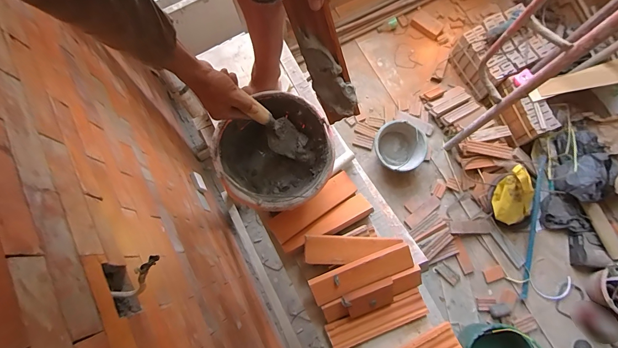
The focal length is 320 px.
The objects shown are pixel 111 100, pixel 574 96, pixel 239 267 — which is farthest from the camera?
pixel 574 96

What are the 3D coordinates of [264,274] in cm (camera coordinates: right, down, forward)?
(-18.1, 41.1, 128.6)

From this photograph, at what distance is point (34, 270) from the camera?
40.8 cm

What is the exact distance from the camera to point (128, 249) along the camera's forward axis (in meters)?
0.654

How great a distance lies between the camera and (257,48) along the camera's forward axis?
0.689 metres

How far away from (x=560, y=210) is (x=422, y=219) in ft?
2.411

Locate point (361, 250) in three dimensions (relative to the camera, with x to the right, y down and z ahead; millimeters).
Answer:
(116, 169, 699)

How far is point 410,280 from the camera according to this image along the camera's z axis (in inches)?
26.61

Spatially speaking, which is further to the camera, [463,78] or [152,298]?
[463,78]

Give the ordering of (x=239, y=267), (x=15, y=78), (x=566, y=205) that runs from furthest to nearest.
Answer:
(x=566, y=205)
(x=239, y=267)
(x=15, y=78)

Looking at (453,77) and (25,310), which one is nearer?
(25,310)

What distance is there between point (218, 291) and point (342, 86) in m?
0.830

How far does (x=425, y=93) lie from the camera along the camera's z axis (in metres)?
1.949

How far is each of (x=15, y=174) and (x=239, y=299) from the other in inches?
36.96

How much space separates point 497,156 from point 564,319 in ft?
2.881

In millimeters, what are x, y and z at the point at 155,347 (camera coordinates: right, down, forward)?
(-276, 312, 569)

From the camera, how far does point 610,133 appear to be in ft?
5.779

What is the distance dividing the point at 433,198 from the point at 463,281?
1.512 ft

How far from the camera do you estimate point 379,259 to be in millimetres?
653

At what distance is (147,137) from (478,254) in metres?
1.703

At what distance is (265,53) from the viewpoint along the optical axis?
2.263ft

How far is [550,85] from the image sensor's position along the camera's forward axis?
5.824 ft

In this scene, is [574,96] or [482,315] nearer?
[482,315]
